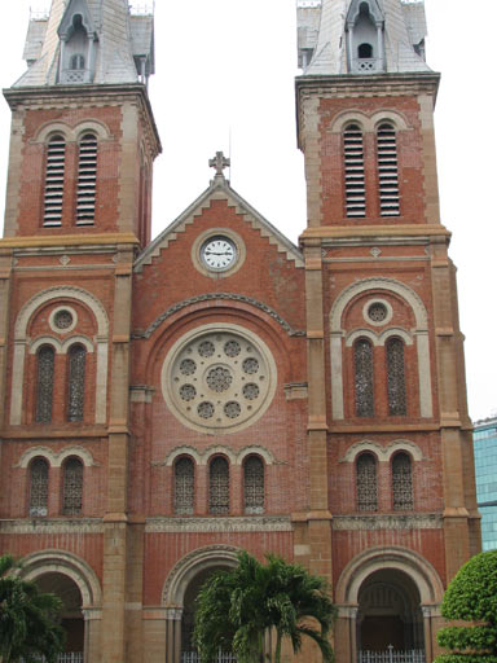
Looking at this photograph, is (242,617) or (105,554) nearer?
(242,617)

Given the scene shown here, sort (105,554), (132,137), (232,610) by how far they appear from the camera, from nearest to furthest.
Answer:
(232,610) → (105,554) → (132,137)

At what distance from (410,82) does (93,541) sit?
22964 millimetres

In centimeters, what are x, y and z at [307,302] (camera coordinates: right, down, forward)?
(228, -113, 4163)

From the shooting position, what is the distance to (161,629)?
3843cm

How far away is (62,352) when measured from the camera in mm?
42300

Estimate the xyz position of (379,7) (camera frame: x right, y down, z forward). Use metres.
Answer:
(5.81, -14.33, 47.76)

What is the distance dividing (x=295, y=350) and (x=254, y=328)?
6.47ft

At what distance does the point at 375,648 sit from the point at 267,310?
13589 millimetres

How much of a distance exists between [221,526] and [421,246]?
13.6 m

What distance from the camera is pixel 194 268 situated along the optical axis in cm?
4307

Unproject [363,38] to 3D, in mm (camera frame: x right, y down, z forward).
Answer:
(5040, -12901, 47521)

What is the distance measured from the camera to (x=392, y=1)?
48710 mm

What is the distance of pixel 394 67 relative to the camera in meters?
46.2

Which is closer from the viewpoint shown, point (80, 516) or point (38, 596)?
point (38, 596)

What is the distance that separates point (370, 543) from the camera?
3882 cm

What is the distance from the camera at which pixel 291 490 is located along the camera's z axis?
131 ft

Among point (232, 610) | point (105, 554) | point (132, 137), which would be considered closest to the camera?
point (232, 610)

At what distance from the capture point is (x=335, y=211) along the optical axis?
144 feet

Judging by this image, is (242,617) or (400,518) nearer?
(242,617)

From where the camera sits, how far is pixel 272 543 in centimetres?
3931

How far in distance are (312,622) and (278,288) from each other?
13.0 meters

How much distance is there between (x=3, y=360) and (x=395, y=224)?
16.5m
